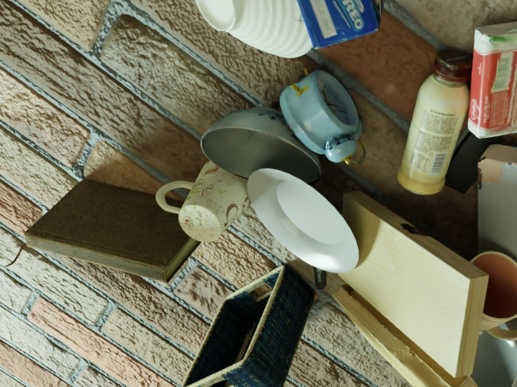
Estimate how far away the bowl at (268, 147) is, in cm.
83.4
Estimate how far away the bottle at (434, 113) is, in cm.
76.7
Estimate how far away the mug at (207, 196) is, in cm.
91.0
